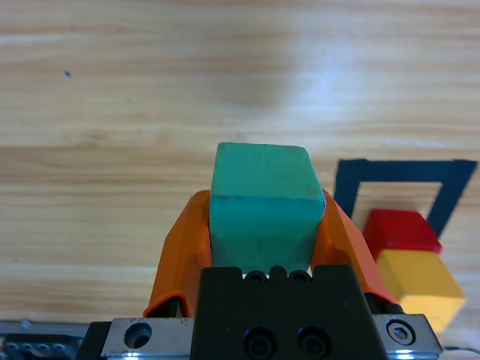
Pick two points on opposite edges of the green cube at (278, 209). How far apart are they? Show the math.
Actual size ≈ 4.1 cm
Edge pixels: (209, 206), (324, 211)
Size in pixels = sqrt((324 - 209)^2 + (211 - 206)^2) = 115 px
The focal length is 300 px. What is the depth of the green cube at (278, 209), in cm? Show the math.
Distance from the camera = focal length * actual size / size in pixels = 300 * 4.1 / 115 = 10.7 cm
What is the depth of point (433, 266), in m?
0.20
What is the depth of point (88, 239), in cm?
28.4
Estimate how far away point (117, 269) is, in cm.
30.8
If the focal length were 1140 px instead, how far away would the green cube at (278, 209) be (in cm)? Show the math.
Distance from the camera = focal length * actual size / size in pixels = 1140 * 4.1 / 115 = 40.6 cm
